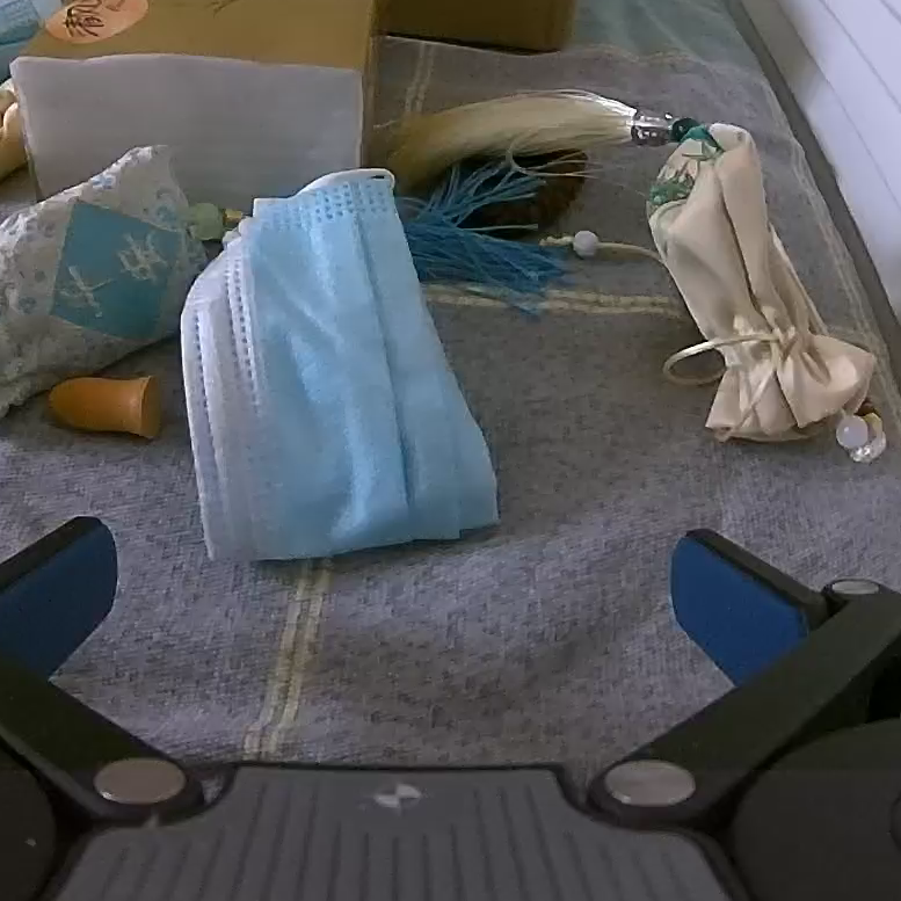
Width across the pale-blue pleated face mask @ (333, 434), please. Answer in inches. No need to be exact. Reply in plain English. For the pale-blue pleated face mask @ (333, 434), the width is 2in.
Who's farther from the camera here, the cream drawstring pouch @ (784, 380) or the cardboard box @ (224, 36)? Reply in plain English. Between the cardboard box @ (224, 36) and the cream drawstring pouch @ (784, 380), the one that lies farther from the camera is the cardboard box.
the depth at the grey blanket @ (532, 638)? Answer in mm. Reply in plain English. The z-distance from the camera to the grey blanket @ (532, 638) is 163mm.
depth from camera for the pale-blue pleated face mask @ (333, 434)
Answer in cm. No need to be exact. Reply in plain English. The estimated depth of the pale-blue pleated face mask @ (333, 434) from the camera is 17cm.
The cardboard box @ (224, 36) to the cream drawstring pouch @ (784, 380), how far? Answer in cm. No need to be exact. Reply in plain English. In the real scene, the cardboard box @ (224, 36) and the cream drawstring pouch @ (784, 380) are separated by 16cm, point to point.
